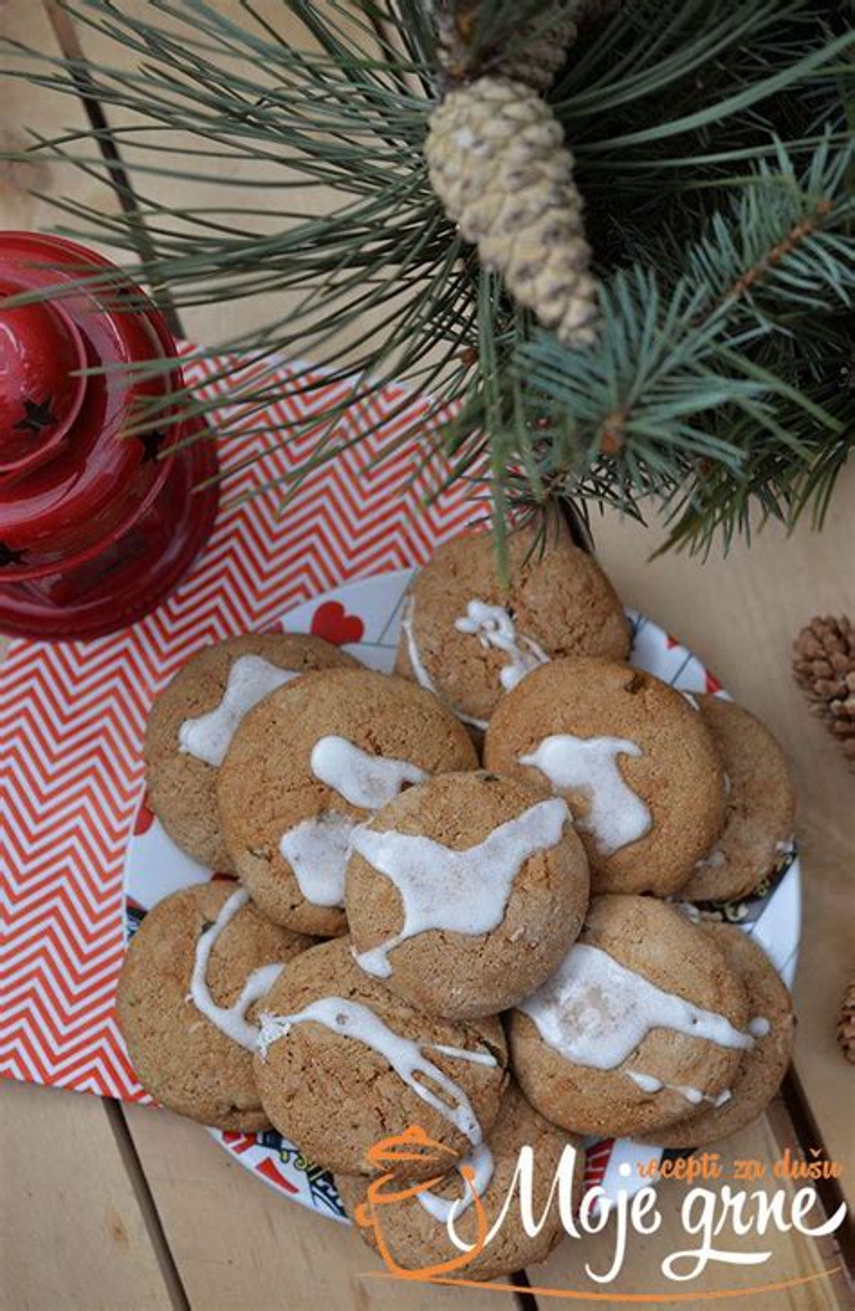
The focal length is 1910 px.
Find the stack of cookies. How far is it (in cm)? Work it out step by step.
Position in the image: (459, 897)
Edges: (156, 1097), (745, 713)
Size in the image = sqrt((745 - 156)**2 + (1097 - 713)**2) = 703 px
Physical size ~ 20.0 cm
Depth = focal length * physical size / size in the image = 1910 * 20.0 / 703 = 54.3 cm
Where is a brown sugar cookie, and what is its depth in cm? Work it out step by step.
Position in the image: (325, 783)
Edges: (248, 886), (403, 680)
Size in the image = sqrt((403 - 248)**2 + (886 - 680)**2) = 258 px
Physical size ~ 7.4 cm
Depth = focal length * physical size / size in the image = 1910 * 7.4 / 258 = 54.8 cm
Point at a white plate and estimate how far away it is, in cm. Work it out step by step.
Position in the image: (374, 646)
Edges: (130, 933), (726, 695)
Size in the image = sqrt((726 - 130)**2 + (933 - 695)**2) = 642 px
Physical size ~ 19.8 cm
Depth = focal length * physical size / size in the image = 1910 * 19.8 / 642 = 58.9 cm
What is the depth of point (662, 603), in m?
0.625
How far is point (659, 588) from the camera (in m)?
0.624
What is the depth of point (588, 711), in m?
0.546
